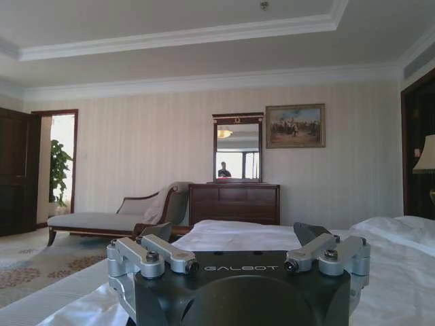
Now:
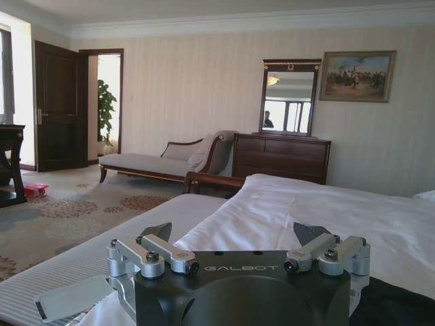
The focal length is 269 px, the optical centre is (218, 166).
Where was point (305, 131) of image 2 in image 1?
[257, 178]
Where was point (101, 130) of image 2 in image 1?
[54, 190]
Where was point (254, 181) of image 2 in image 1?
[199, 227]
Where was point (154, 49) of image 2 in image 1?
[109, 109]
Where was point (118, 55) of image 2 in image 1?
[72, 115]
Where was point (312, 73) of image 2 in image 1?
[257, 125]
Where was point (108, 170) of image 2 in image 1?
[57, 232]
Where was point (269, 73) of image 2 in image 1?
[218, 126]
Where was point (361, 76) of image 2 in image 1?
[300, 125]
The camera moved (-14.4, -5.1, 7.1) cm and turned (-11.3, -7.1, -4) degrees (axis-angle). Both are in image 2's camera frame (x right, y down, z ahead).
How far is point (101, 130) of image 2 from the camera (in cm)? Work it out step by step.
Match in image 1: (54, 190)
Lens distortion: small
With the camera's turn undone = (54, 190) rotated by (11.3, 7.1, 4) degrees = (97, 127)
Disparity in x = 97 − 101 = -4 px, too small to triangulate
Depth ≈ 509.4 cm
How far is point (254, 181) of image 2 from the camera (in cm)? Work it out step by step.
Match in image 1: (199, 227)
Lens distortion: small
With the camera's turn undone = (199, 227) rotated by (11.3, 7.1, 4) degrees = (230, 173)
Disparity in x = 230 − 254 = -24 px
Pixels from centre = 230 − 218 = 12 px
Depth = (focal length × move right − pixels from centre × move ahead) ÷ disparity = (269 × (-14.4) − 12 × 7.1) ÷ (-24) = (-3873.6 − 85.2) ÷ (-24) = -3958.8 ÷ (-24) = 165.0 cm
